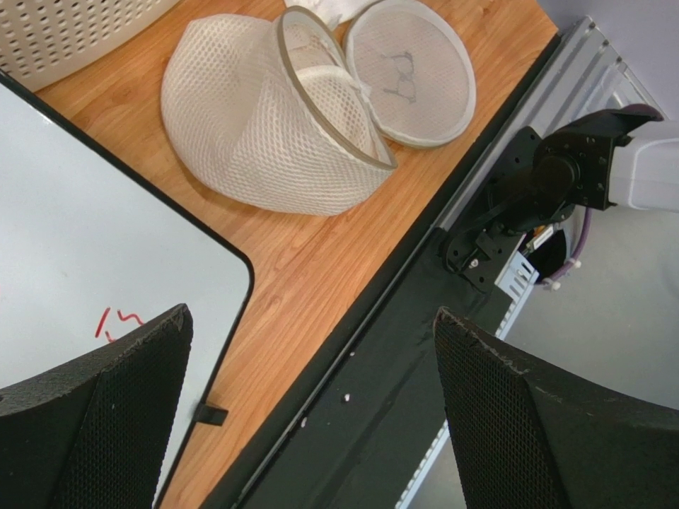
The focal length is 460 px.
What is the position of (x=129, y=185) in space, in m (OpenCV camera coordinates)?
(-0.123, -0.041, 0.263)

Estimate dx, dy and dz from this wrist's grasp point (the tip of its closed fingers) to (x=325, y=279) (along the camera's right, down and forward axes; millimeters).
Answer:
(-5, 2, 266)

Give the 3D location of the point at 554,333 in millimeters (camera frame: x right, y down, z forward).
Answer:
(236, 87, 517)

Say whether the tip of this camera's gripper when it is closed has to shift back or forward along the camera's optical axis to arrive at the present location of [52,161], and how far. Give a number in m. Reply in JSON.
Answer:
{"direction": "forward", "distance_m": 0.076}

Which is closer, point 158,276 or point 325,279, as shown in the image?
point 158,276

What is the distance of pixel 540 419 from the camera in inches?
3.16

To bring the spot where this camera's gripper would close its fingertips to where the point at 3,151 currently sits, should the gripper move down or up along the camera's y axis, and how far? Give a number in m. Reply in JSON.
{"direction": "up", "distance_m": 0.069}

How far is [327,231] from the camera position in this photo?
422 millimetres

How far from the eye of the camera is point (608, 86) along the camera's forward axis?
621 millimetres

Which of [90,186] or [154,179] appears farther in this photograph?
[154,179]

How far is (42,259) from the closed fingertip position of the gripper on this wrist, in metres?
0.17

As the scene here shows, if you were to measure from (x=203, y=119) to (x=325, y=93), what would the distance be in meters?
0.10

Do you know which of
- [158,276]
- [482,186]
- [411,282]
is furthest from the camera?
[482,186]

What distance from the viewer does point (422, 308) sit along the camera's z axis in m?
0.45

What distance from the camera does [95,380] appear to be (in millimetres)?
83

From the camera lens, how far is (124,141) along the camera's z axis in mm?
357

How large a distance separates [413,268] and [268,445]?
0.21 m

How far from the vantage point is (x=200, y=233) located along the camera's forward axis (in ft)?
1.02

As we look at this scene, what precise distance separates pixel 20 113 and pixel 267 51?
0.532ft

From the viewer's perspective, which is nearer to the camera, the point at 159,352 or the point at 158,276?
the point at 159,352

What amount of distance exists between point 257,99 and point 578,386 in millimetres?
282

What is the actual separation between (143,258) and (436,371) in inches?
11.57

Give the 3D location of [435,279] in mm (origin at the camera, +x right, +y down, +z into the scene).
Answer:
(94, 25, 461)

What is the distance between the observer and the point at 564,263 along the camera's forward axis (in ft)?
1.73

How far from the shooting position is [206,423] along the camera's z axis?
32.7 centimetres

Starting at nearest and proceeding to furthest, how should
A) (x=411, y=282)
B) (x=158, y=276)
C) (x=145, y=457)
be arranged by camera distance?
1. (x=145, y=457)
2. (x=158, y=276)
3. (x=411, y=282)

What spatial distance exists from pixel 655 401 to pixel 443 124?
42.3 cm
